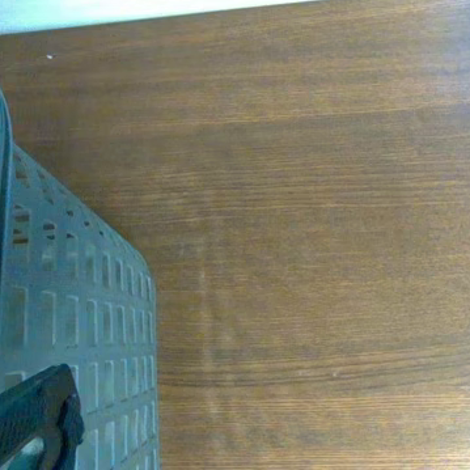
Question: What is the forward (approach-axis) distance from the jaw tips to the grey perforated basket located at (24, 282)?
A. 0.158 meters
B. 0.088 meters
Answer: B.

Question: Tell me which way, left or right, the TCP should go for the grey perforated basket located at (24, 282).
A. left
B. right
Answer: A.

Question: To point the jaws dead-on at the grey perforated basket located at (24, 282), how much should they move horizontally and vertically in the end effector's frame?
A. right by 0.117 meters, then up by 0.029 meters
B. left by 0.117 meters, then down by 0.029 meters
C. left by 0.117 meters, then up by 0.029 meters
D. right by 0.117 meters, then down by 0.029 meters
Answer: B.

